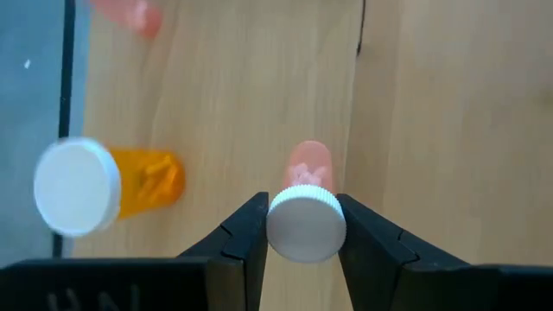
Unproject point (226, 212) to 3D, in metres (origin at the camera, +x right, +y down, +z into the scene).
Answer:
(-0.036, 0.038, 0.195)

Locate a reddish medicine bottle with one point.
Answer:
[304, 176]

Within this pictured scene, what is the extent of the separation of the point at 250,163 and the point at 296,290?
8.9 cm

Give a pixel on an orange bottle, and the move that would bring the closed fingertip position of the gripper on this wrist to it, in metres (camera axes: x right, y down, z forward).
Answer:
(103, 187), offset (-0.094, -0.005, 0.023)

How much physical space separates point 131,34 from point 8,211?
171.5 centimetres

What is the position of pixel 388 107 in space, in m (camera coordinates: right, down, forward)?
(0.119, -0.055, 0.302)

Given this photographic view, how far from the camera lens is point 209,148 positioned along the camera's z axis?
0.197 meters

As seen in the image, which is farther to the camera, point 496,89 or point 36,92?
point 36,92

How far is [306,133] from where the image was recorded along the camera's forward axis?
0.591 ft

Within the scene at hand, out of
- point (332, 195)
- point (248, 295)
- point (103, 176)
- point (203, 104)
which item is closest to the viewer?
point (248, 295)

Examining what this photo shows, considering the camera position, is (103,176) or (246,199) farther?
(246,199)

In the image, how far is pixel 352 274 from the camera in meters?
0.086

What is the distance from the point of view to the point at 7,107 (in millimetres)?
1364

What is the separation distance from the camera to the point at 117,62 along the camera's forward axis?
0.685 feet

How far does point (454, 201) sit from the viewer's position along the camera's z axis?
0.933ft

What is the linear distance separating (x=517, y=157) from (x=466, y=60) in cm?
10.9

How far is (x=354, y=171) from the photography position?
1.018ft

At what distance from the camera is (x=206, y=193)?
199 mm

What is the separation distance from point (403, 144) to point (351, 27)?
17.1cm
